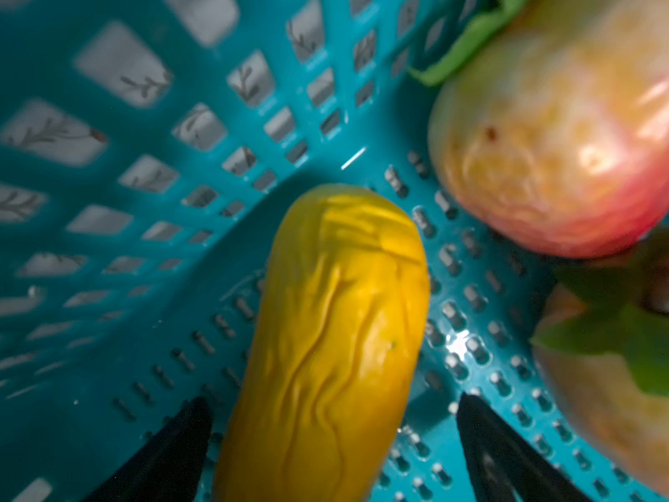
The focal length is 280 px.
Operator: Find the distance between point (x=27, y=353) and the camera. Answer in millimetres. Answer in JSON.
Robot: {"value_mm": 69}
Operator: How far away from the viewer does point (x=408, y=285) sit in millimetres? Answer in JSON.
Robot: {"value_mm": 65}
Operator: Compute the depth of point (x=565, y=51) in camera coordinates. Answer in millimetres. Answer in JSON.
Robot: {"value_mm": 44}
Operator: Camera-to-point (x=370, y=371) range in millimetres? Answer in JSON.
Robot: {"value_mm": 61}
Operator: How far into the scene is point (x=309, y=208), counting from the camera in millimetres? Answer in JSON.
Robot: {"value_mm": 67}
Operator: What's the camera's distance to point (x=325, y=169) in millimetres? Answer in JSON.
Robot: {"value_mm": 88}
